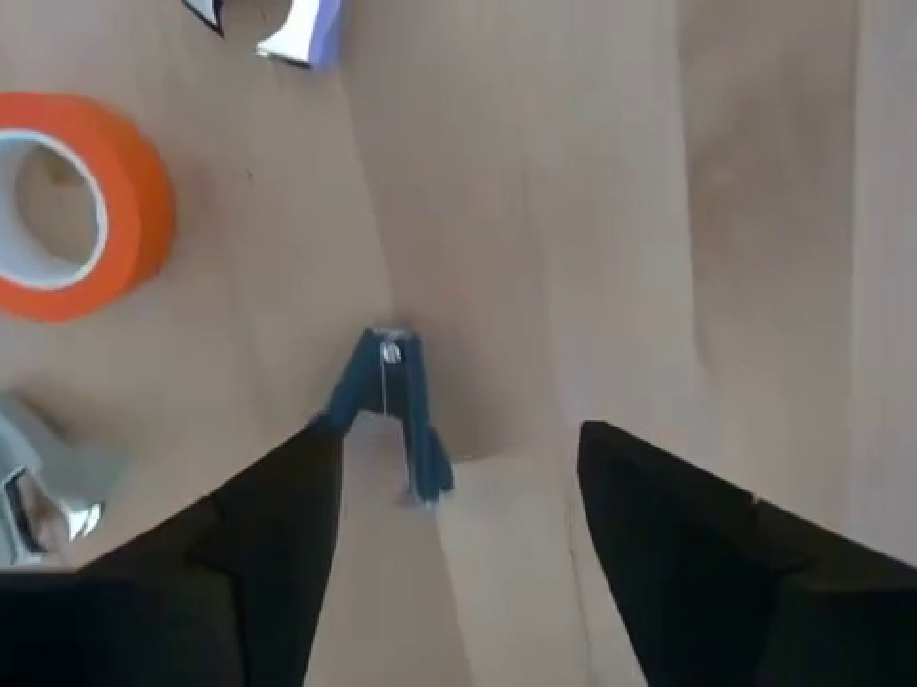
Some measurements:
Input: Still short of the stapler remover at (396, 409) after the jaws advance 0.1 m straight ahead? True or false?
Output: false
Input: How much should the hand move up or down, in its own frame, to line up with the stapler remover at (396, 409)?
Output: down by 0.035 m
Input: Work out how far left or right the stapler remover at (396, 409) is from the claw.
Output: left by 0.014 m
